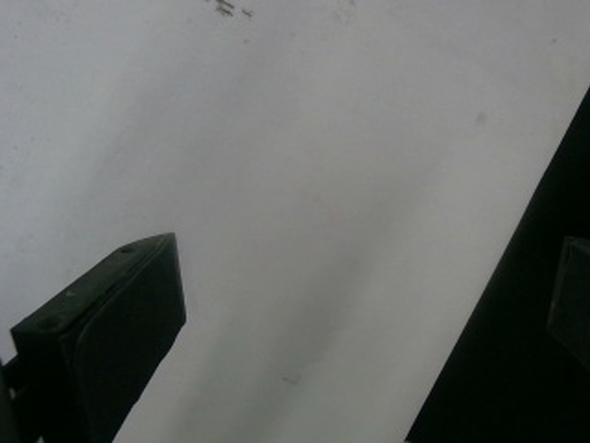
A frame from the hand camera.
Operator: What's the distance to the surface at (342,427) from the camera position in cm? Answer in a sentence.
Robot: Its depth is about 18.3 centimeters.
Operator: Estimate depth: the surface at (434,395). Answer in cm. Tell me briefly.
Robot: 18.3 centimeters.
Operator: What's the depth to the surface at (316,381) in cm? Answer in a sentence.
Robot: The camera is 18.1 centimeters from the surface at (316,381).
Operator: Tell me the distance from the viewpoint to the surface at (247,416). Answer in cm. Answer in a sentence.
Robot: I'd estimate 18.1 centimeters.
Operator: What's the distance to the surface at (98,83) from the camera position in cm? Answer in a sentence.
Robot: The surface at (98,83) sits about 17.2 centimeters away.
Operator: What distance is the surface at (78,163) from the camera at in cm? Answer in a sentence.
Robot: Its depth is about 17.3 centimeters.
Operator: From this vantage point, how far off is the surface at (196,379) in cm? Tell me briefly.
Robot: Around 17.9 centimeters.
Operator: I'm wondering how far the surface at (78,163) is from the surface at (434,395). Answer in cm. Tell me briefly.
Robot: Estimated: 18.9 centimeters.
